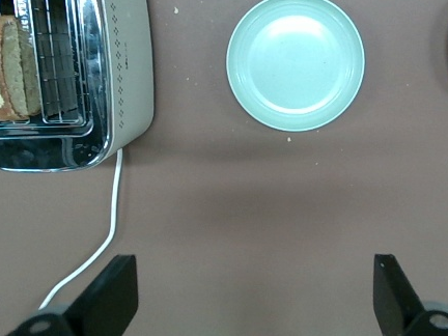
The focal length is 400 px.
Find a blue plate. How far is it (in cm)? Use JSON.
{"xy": [296, 50], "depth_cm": 58.9}
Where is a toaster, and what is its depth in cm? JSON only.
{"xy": [77, 2], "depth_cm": 40.2}
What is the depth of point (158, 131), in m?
0.610
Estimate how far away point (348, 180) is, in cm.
63.2
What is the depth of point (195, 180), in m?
0.625
